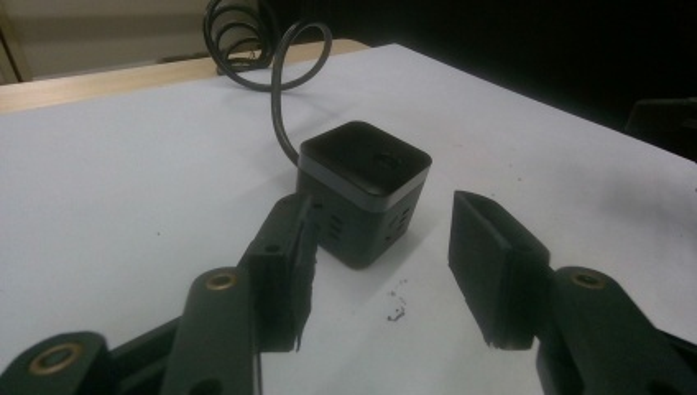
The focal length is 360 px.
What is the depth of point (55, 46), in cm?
113.4
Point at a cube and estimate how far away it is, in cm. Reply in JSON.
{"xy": [362, 175], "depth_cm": 18.1}
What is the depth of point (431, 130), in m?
0.367
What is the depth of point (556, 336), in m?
0.068
